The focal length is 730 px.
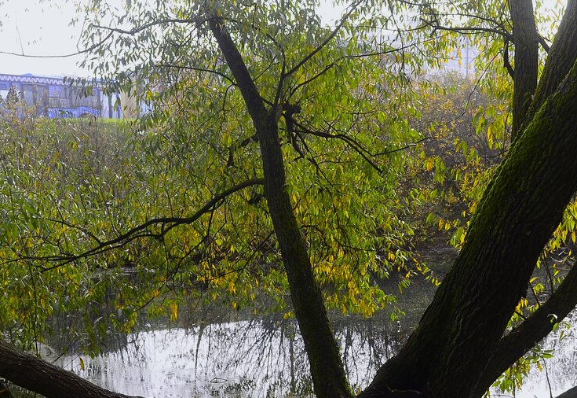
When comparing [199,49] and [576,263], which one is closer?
[576,263]

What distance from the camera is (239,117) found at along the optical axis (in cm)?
665

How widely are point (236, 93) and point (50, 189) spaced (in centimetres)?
210

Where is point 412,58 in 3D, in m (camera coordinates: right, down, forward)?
(1.14, -1.29, 6.70)

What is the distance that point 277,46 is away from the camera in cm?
547

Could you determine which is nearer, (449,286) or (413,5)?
(449,286)

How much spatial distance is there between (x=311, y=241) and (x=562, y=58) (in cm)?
348

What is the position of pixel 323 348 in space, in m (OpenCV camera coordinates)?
(0.28, 1.18, 5.77)

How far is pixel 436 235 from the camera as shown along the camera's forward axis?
17988mm

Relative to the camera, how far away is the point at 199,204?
6.93 metres

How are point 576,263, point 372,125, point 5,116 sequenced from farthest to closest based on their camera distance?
1. point 5,116
2. point 372,125
3. point 576,263

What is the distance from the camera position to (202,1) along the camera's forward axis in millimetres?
5132

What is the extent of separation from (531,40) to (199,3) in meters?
2.35

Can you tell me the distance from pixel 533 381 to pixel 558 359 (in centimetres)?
78

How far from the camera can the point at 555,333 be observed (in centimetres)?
1083

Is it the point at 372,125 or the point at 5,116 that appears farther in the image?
the point at 5,116

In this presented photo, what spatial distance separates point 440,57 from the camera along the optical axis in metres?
7.03

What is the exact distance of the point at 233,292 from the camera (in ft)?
24.0

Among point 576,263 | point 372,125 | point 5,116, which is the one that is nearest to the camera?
point 576,263

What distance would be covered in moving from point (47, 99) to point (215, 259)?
9028 millimetres

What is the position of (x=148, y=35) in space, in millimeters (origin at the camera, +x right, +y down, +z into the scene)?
(-996, -1167, 5350)

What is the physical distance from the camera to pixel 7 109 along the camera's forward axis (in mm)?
12034

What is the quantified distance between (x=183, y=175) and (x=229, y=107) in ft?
2.40
